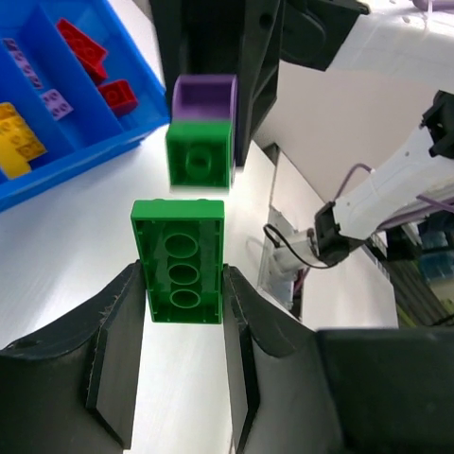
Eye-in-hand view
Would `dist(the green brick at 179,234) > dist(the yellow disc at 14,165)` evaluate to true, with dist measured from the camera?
No
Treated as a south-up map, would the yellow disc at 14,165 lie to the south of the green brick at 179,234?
Yes
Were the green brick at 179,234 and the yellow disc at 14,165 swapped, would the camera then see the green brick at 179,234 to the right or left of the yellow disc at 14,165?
Left
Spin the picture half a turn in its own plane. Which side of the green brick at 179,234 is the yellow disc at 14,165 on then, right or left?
Right
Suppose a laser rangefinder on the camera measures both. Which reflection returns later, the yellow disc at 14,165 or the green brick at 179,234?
The yellow disc
